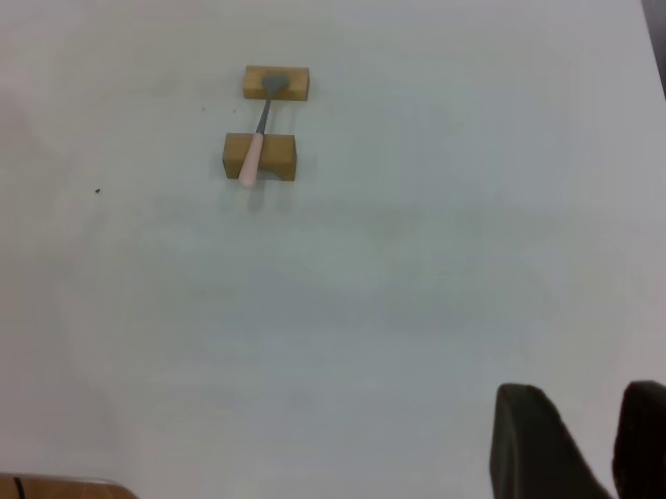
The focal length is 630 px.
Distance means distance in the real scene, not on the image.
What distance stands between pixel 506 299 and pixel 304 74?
0.278 m

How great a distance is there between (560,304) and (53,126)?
1.532 feet

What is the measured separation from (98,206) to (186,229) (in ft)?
0.262

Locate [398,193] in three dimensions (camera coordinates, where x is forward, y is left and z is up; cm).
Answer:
(55.3, -6.2, 5.4)

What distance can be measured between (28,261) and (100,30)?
0.259 m

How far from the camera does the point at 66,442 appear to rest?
1.479 feet

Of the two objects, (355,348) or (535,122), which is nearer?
(355,348)

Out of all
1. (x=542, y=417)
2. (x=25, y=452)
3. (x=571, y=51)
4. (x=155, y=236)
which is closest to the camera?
(x=542, y=417)

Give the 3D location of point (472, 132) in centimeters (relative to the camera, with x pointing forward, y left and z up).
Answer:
(58.6, -13.4, 11.3)

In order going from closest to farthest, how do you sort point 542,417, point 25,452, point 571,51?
point 542,417
point 25,452
point 571,51

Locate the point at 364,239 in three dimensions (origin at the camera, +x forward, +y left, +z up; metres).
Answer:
(0.531, -0.032, 0.013)

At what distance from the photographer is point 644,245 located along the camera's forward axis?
53.3 cm

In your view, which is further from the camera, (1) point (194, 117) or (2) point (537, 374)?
(1) point (194, 117)

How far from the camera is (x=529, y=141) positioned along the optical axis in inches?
22.90

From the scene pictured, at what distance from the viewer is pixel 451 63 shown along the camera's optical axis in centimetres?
62.5

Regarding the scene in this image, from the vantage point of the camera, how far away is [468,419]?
463 millimetres

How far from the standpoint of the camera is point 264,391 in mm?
470

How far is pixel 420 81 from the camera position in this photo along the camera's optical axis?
0.613 m

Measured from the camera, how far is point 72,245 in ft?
1.722

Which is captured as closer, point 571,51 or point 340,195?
point 340,195

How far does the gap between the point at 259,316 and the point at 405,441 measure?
14.5 centimetres

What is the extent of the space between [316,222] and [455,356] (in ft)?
0.521

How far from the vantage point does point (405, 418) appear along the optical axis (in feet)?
1.516
